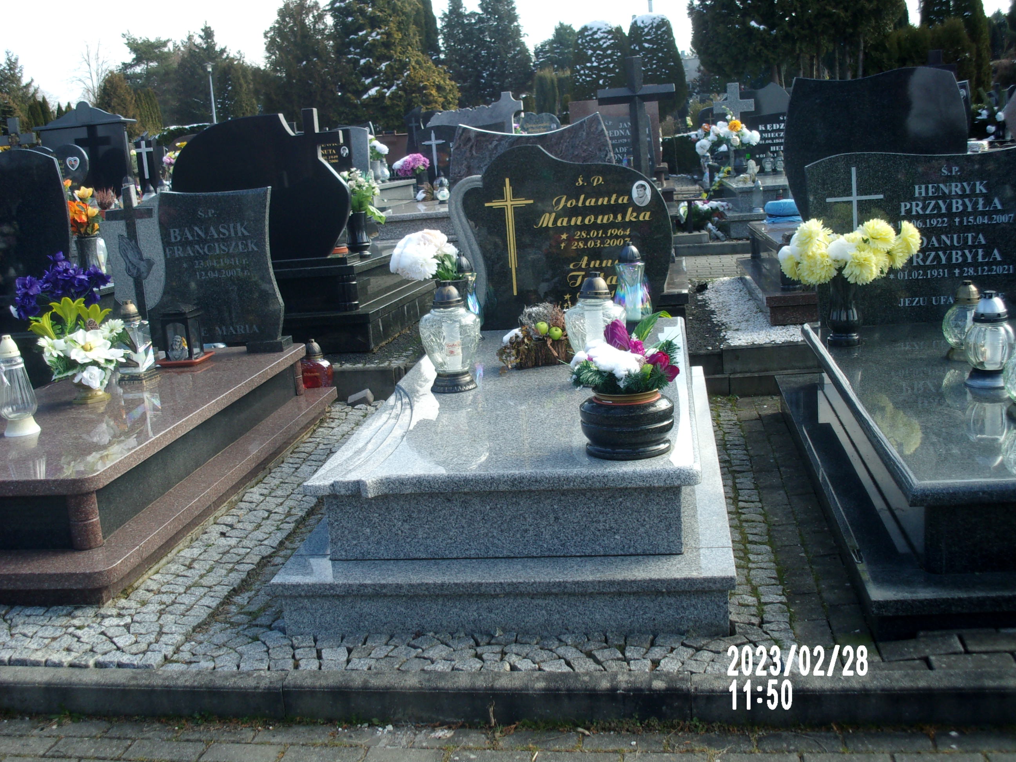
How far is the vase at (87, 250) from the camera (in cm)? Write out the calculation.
Opposite edges: (86, 236), (86, 269)
True span ≈ 18.0 cm
Span in pixels = 269 - 236 = 33 px
Focal length ≈ 1260 px
Distance = focal length · true span / span in pixels = 1260 · 18.0 / 33 = 687.3 cm
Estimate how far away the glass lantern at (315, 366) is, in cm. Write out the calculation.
Opposite edges: (312, 338), (317, 387)
True span ≈ 24.4 cm
Span in pixels = √((317 - 312)² + (387 - 338)²) = 49 px
Distance = focal length · true span / span in pixels = 1260 · 24.4 / 49 = 627.4 cm
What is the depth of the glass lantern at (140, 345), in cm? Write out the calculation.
Opposite edges: (126, 300), (139, 381)
True span ≈ 35.0 cm
Span in pixels = √((139 - 126)² + (381 - 300)²) = 82 px
Distance = focal length · true span / span in pixels = 1260 · 35.0 / 82 = 537.8 cm
